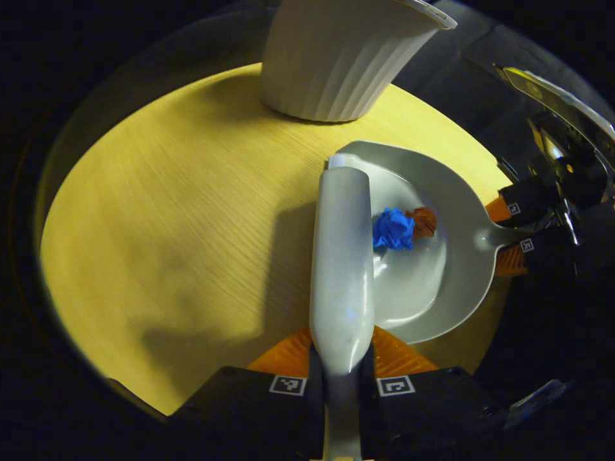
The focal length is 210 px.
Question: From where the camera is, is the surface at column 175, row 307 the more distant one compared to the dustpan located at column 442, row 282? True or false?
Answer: false

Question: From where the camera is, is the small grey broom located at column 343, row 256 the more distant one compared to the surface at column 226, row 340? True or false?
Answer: false

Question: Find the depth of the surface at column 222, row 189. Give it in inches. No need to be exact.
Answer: 7in

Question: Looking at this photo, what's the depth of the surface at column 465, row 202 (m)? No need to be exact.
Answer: 0.17m

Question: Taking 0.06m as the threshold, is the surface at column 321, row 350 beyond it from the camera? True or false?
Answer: true

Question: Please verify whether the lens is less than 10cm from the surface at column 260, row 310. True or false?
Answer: false

